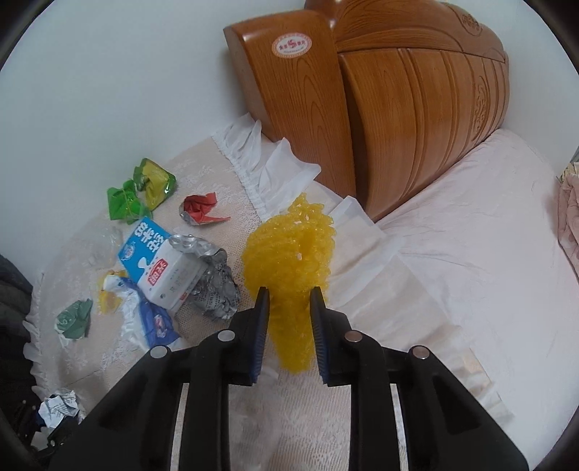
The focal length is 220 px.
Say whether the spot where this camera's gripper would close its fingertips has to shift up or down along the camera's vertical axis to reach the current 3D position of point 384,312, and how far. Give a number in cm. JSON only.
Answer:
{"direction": "down", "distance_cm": 2.6}

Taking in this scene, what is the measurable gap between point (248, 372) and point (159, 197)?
12.05 inches

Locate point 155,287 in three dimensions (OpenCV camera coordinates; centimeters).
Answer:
(-11.9, 4.3, 17.2)

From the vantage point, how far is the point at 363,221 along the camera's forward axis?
21.9cm

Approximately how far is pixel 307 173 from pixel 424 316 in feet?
0.659

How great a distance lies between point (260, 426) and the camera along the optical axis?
139mm

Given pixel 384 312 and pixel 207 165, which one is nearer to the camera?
pixel 384 312

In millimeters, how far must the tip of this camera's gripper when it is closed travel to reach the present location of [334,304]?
69

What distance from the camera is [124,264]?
199 millimetres

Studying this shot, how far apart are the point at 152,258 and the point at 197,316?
0.239ft

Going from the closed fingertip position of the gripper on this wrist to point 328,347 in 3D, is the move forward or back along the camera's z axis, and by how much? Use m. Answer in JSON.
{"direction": "back", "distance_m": 0.053}

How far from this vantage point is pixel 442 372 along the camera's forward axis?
2.05 inches

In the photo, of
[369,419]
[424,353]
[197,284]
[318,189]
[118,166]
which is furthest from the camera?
[118,166]

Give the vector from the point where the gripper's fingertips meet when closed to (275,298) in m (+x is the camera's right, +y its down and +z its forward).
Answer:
(-0.009, -0.001, 0.002)

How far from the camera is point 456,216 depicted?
1.739 feet

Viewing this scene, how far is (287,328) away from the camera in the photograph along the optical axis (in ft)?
0.410

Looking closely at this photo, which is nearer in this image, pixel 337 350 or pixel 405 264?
pixel 337 350

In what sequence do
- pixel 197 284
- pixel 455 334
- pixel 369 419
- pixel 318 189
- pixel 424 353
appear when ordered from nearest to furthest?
1. pixel 369 419
2. pixel 424 353
3. pixel 455 334
4. pixel 197 284
5. pixel 318 189

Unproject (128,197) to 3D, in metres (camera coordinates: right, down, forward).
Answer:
(-0.244, -0.062, 0.272)

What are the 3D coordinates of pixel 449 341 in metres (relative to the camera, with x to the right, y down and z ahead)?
(0.131, 0.084, 0.132)

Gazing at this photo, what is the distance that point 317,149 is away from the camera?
342 mm

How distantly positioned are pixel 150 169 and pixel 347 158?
343 mm

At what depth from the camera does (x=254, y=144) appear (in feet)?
0.999

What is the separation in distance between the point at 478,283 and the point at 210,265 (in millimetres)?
628

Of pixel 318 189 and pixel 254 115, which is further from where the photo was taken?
pixel 254 115

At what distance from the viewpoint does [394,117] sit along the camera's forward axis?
32.8cm

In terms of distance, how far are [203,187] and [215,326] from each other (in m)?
0.193
